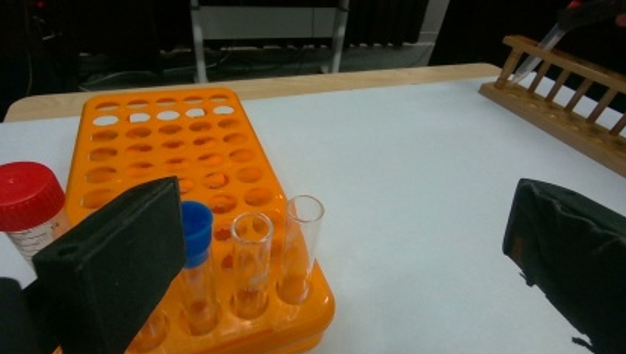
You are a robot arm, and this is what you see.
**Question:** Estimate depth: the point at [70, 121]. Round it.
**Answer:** Its depth is about 0.32 m.

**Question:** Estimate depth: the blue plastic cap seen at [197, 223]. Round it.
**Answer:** Its depth is about 0.11 m.

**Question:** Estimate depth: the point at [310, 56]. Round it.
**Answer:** Its depth is about 2.21 m.

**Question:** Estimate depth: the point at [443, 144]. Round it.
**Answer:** Its depth is about 0.38 m.

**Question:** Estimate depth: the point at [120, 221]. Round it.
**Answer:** Its depth is about 0.06 m.

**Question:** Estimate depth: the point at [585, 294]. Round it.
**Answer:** Its depth is about 0.06 m.

